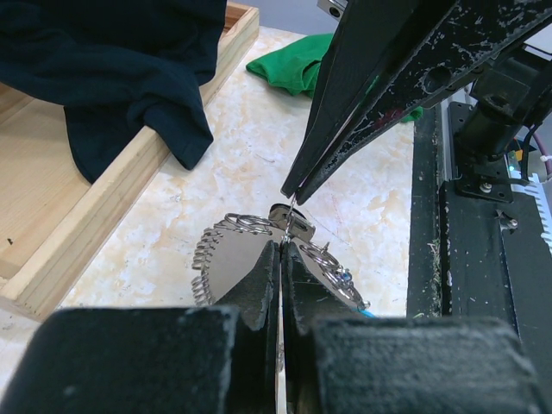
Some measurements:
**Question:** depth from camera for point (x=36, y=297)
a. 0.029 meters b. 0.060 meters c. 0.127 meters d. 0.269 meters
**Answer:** d

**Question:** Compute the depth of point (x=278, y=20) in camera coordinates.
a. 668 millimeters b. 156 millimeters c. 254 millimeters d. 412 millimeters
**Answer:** a

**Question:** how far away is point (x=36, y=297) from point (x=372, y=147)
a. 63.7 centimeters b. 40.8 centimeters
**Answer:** b

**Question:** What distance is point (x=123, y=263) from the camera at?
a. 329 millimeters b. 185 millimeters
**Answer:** a

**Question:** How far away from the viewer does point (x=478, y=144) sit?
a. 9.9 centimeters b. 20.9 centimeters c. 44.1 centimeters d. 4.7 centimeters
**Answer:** c

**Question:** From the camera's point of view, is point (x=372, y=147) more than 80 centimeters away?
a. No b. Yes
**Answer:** a

